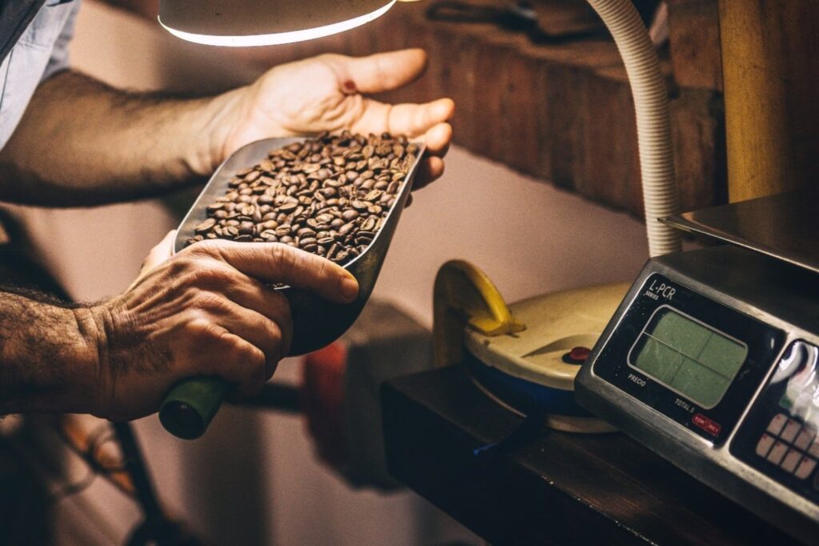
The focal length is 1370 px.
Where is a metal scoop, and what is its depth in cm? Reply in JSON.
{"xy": [304, 304], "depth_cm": 91.7}
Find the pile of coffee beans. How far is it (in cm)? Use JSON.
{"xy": [314, 195], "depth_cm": 103.0}
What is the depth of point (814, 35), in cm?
85.9
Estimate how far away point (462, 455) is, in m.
0.892
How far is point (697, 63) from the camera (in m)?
1.005
